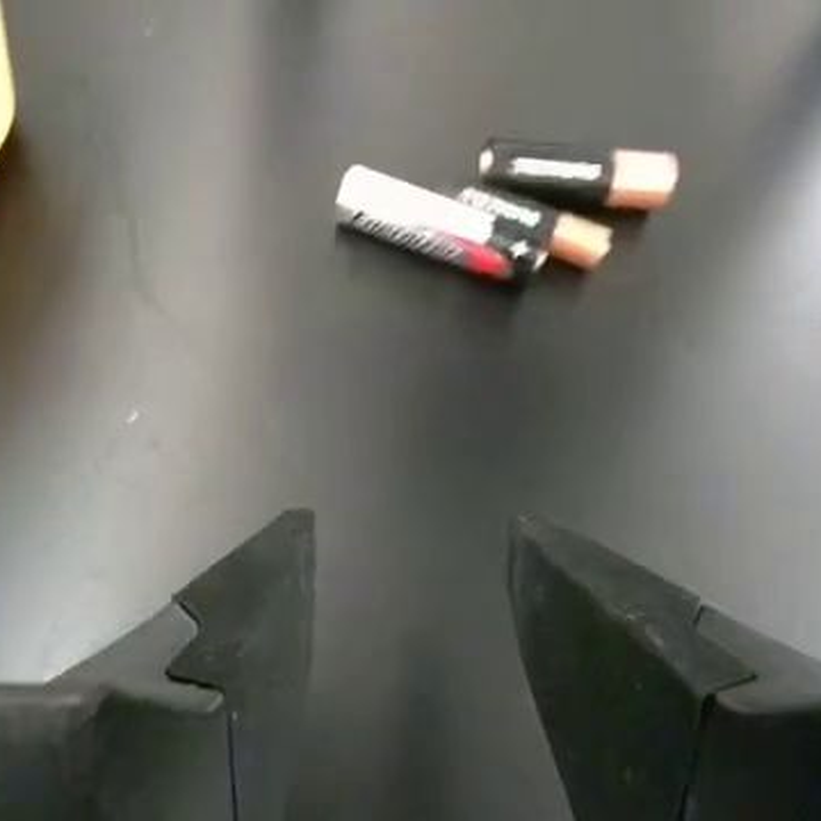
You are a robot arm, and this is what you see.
the black-and-copper battery @ (x=580, y=179) tip-to-tip length: 2.1 in.
true width of the black-and-copper battery @ (x=580, y=179): 0.6 in.
